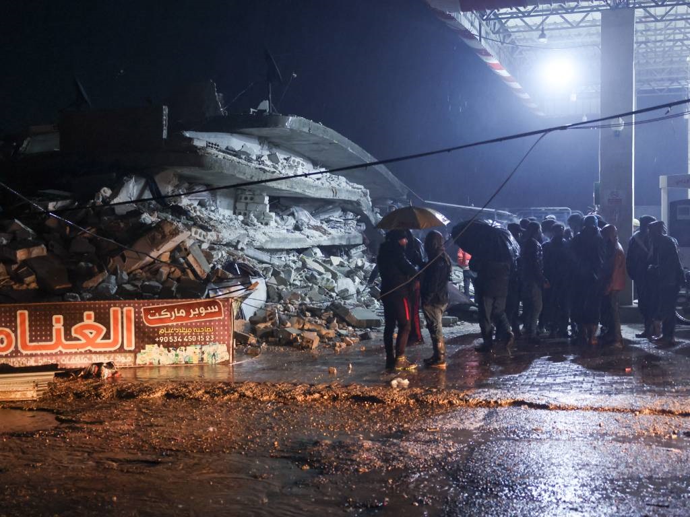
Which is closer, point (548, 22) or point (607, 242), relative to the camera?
point (607, 242)

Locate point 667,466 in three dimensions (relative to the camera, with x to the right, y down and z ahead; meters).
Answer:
(2.18, 1.41, 4.20)

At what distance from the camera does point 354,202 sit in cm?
2103

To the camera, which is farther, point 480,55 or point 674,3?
point 480,55

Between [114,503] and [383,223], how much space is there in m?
5.78

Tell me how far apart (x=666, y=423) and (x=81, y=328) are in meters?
6.76

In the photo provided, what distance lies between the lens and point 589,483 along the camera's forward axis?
3.95m

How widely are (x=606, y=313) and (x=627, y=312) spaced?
4.03 meters

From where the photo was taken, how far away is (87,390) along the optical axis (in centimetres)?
705

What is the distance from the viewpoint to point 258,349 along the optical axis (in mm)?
9352

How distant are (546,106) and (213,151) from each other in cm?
2766

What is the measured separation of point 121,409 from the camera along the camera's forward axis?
6.23 metres

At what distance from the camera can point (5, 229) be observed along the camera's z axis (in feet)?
41.3

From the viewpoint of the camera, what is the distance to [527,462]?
4375 millimetres

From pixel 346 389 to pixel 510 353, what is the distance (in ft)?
9.94

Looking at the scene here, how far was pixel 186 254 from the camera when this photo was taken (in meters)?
12.1

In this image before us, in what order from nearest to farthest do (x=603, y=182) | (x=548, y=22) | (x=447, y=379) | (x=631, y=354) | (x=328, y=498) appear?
(x=328, y=498) < (x=447, y=379) < (x=631, y=354) < (x=603, y=182) < (x=548, y=22)

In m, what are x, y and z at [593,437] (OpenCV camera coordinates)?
(1.96, 1.41, 4.89)

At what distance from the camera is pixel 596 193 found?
1438 centimetres

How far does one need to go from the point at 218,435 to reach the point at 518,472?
247 centimetres

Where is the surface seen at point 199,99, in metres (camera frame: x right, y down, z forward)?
(-4.25, -4.62, 18.09)

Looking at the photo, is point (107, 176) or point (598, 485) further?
point (107, 176)

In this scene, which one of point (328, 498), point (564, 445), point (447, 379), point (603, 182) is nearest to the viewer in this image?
point (328, 498)
